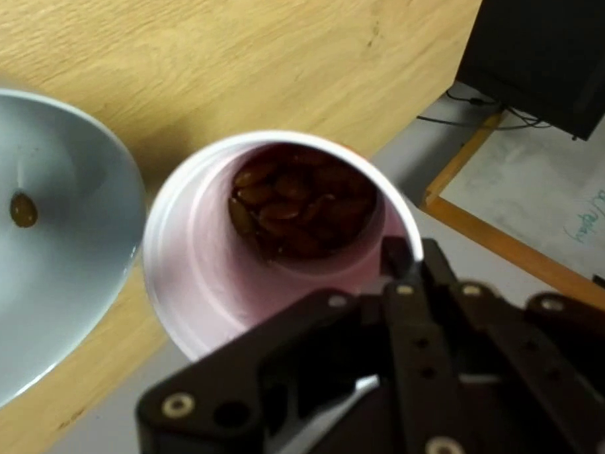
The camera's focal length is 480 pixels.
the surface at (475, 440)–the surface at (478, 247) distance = 100.4 cm
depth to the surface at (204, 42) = 32.6 cm
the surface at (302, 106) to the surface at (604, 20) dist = 81.7 cm
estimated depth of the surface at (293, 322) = 11.1 cm
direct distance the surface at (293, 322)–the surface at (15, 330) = 22.3 cm
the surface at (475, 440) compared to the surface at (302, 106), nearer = The surface at (475, 440)
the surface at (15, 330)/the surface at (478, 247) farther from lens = The surface at (478, 247)
